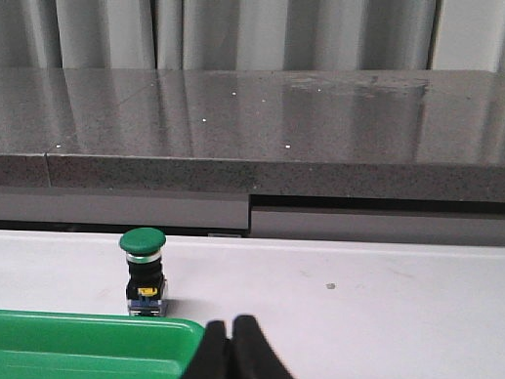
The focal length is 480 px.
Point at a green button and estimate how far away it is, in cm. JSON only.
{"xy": [139, 241], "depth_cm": 39.4}
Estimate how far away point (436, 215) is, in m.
0.528
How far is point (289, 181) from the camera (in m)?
0.511
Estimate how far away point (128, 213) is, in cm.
56.8
